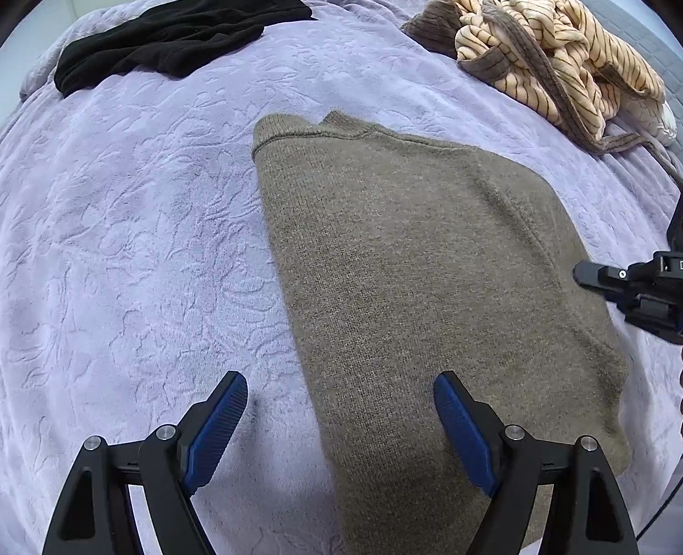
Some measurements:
If I'm looking through this camera, how far away is point column 539, row 124 (inches)? Roughly is fine.
Answer: 11
point column 165, row 360 vs point column 396, row 199, which is further away
Answer: point column 396, row 199
Check if point column 299, row 340 is closer to camera than point column 532, row 126.
Answer: yes
Roughly how far is point column 165, row 360 from point column 241, row 439 in the actual scene (inches)? Roughly is fine.
Answer: 2
